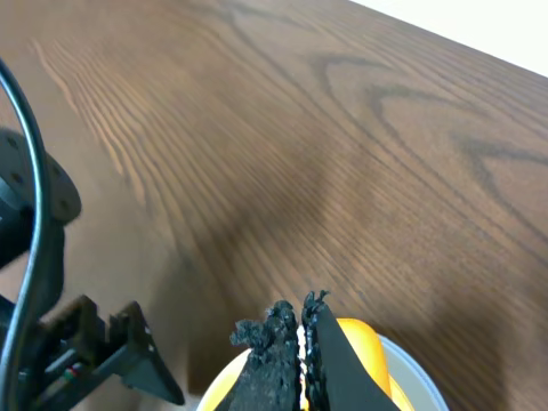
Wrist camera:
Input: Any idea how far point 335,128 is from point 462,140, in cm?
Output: 11.8 cm.
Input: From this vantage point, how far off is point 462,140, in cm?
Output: 31.6 cm.
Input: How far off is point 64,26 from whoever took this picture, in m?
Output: 0.659 m.
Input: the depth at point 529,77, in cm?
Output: 32.6 cm.
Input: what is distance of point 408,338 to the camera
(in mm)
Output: 256 mm.
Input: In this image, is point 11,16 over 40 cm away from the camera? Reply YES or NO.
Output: YES.
